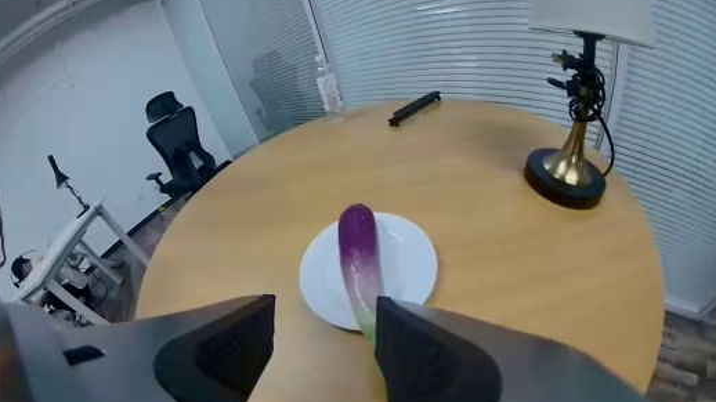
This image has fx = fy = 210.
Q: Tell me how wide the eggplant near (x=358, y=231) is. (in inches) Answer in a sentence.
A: A gripper closing on the eggplant near (x=358, y=231) needs an opening of about 1.4 in.
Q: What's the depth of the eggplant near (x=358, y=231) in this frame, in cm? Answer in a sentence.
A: The eggplant near (x=358, y=231) appears at a camera distance of 22.1 cm.
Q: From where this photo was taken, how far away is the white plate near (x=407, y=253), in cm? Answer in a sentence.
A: The white plate near (x=407, y=253) has a depth from the camera of 22.4 cm.
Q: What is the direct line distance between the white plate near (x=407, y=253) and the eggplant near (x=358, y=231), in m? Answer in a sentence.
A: As the crow flies, the white plate near (x=407, y=253) to the eggplant near (x=358, y=231) is 0.063 m.
